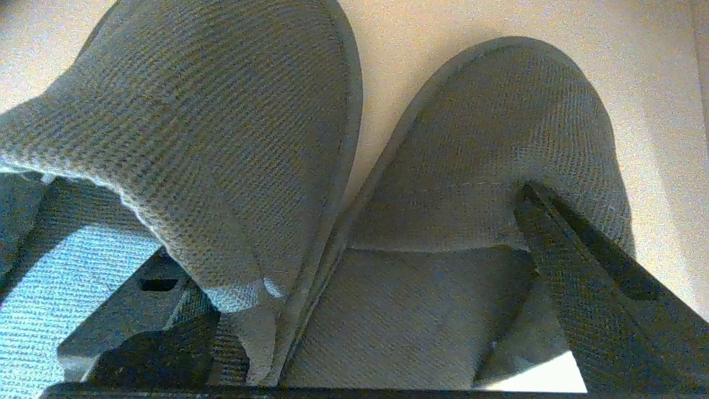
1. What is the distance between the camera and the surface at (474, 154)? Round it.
Looks like 14 centimetres.
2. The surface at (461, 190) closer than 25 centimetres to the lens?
Yes
